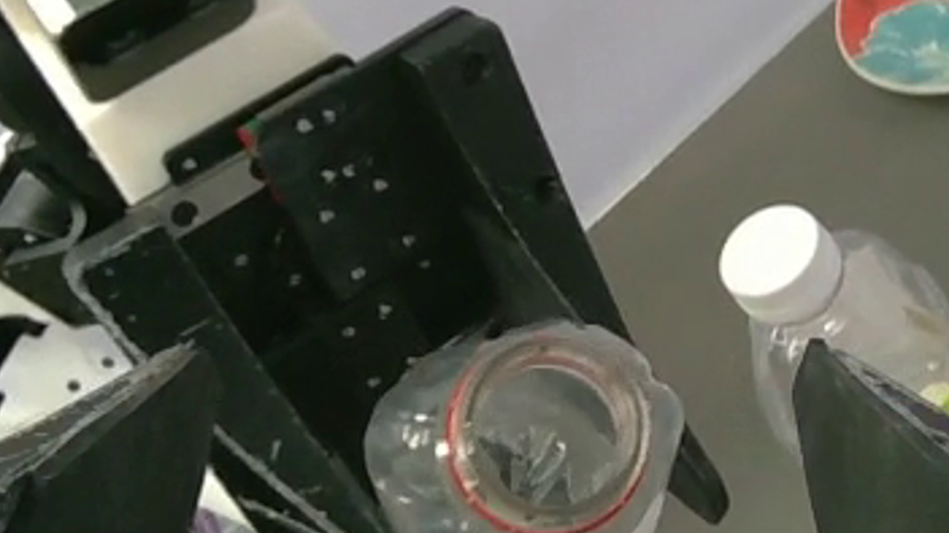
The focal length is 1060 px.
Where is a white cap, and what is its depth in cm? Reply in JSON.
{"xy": [777, 261], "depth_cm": 37.0}
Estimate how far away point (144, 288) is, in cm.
20.7
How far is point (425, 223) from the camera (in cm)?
25.5
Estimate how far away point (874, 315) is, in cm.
37.6
